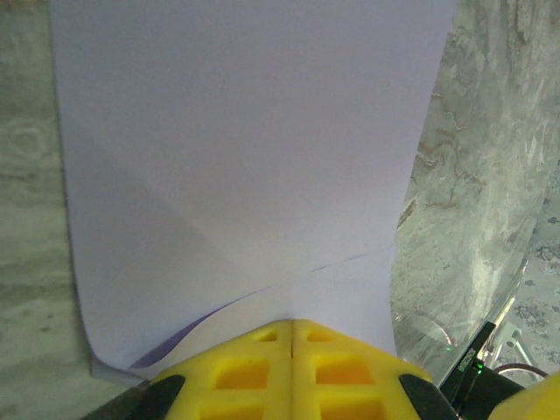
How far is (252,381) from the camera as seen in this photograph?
72mm

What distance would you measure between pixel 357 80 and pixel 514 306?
69.1cm

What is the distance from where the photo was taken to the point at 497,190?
0.235 metres

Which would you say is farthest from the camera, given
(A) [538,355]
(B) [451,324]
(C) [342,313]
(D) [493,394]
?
(A) [538,355]

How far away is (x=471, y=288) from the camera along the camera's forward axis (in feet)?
0.903

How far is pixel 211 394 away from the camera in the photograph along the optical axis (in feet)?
0.192

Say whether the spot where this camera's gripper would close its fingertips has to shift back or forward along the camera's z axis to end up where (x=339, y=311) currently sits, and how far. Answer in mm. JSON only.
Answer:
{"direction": "forward", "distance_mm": 19}

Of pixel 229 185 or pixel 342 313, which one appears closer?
pixel 229 185

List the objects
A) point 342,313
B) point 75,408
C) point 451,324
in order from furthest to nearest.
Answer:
point 451,324 → point 342,313 → point 75,408

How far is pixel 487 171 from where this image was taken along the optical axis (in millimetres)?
200

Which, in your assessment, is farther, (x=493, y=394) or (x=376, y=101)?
(x=493, y=394)

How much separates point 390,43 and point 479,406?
38.0 cm

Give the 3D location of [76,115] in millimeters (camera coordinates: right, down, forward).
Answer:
(-26, -12, 43)

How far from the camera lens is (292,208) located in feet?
0.261

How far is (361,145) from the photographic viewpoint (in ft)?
0.303

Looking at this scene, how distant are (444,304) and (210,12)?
0.226 m

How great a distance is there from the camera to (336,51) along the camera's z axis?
74 mm

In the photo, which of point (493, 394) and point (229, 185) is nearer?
point (229, 185)

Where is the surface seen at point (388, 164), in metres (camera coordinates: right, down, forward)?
(0.033, -0.014, 0.107)

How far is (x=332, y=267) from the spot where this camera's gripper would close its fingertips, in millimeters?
24

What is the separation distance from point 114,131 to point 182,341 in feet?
0.138

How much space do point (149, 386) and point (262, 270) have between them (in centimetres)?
3.2

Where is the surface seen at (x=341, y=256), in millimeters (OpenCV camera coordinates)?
(17, 14, 103)

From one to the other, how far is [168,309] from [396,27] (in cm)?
8.6

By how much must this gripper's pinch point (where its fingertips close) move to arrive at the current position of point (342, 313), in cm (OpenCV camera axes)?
(1.8, -0.1, 2.1)

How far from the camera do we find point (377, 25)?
0.266 feet

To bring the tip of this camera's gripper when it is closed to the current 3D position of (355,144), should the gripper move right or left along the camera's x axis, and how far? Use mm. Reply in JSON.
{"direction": "right", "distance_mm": 17}
